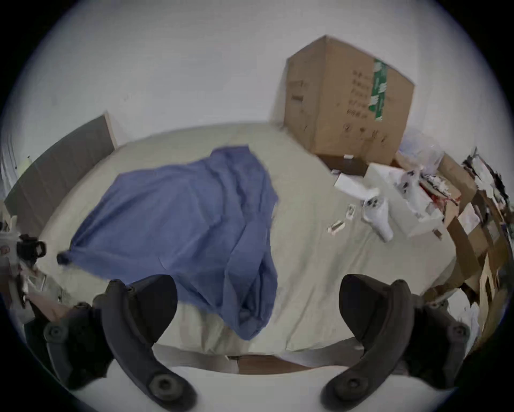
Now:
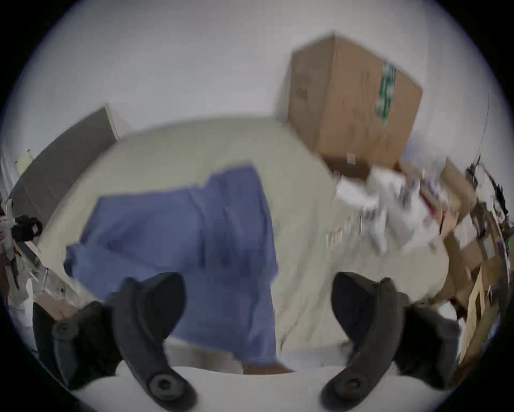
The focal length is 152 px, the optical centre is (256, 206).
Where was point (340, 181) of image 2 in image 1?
[338, 178]
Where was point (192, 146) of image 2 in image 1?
[191, 149]
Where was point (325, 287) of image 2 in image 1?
[331, 278]
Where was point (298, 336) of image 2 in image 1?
[304, 333]
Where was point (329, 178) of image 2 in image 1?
[327, 175]
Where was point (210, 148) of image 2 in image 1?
[208, 151]
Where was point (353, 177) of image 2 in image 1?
[351, 174]
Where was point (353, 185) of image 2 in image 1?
[352, 179]
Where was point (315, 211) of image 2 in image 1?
[315, 204]
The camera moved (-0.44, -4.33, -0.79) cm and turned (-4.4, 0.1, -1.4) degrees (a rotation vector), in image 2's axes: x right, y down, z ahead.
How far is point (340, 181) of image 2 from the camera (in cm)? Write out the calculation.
In image 1: (338, 178)
Lens distortion: too large to triangulate
Depth ≈ 47.5 cm
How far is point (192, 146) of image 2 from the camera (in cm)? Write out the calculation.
In image 1: (191, 149)
Lens distortion: too large to triangulate
Depth ≈ 62.1 cm
